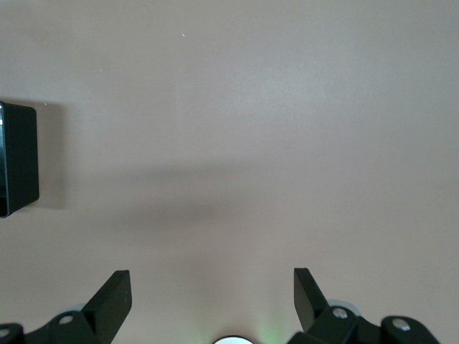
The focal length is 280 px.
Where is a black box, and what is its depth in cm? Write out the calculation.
Location: (19, 159)
Edge pixels: (19, 105), (19, 209)
Span in pixels = 209 - 105 = 104 px
True span ≈ 22.2 cm
Distance = focal length * true span / span in pixels = 280 * 22.2 / 104 = 59.8 cm
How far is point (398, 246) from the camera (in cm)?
65.0
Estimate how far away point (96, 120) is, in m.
0.63
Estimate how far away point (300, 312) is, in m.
0.13
